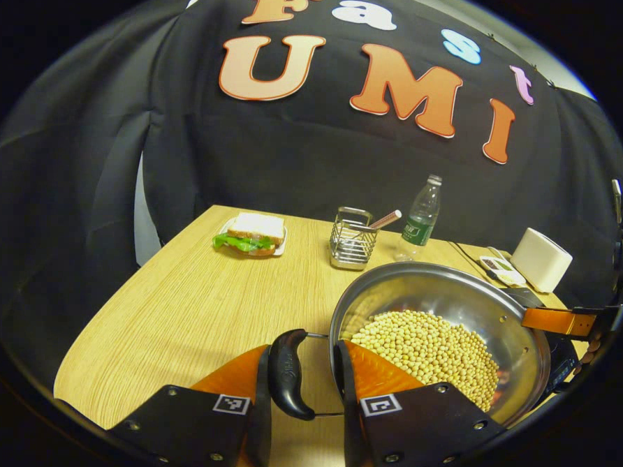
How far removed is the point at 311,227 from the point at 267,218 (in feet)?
0.514

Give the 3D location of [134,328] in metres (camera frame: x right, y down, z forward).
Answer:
(-0.212, 0.130, 0.181)

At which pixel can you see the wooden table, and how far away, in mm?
(192, 308), 250 mm

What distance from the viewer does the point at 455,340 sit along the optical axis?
209 mm

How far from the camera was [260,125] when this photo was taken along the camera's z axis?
58.8cm

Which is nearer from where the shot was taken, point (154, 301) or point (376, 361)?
point (376, 361)

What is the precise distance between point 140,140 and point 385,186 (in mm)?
820

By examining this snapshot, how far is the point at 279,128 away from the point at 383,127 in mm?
317

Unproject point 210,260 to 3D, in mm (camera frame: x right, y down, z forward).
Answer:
(-177, 54, 361)

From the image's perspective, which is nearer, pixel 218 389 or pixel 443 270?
pixel 218 389

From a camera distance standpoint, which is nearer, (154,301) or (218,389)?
(218,389)

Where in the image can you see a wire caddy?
(351, 246)

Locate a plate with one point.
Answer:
(281, 247)

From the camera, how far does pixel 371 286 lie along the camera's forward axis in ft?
0.754

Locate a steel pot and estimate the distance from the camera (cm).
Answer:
(451, 294), 25.4 cm

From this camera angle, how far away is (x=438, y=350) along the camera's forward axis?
19.3cm

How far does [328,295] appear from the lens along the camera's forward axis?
34.8 centimetres

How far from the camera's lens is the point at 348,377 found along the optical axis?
90mm

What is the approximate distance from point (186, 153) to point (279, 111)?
0.346m

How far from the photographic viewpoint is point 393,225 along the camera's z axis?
2.425 ft

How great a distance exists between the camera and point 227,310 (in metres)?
0.267
